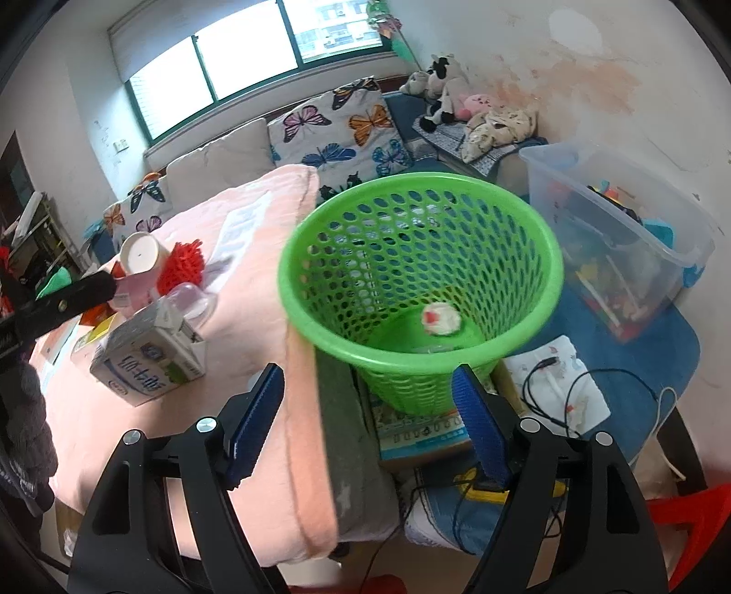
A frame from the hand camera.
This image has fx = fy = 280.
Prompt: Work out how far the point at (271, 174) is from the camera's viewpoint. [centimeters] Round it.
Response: 56cm

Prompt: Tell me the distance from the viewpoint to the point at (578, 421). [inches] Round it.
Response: 13in

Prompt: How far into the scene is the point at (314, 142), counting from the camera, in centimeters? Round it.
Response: 106cm

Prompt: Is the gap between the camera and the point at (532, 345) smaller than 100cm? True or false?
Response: true

